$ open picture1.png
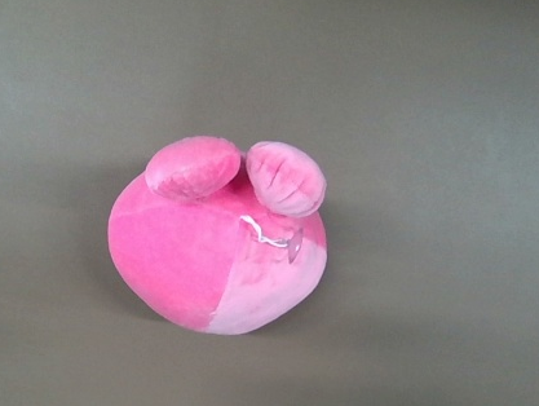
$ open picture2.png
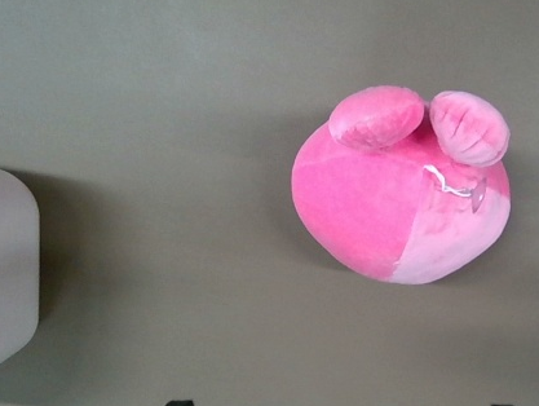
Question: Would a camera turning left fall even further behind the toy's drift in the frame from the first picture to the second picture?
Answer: Yes

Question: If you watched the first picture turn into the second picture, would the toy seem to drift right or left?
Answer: Right

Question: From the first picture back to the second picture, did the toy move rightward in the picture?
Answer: Yes

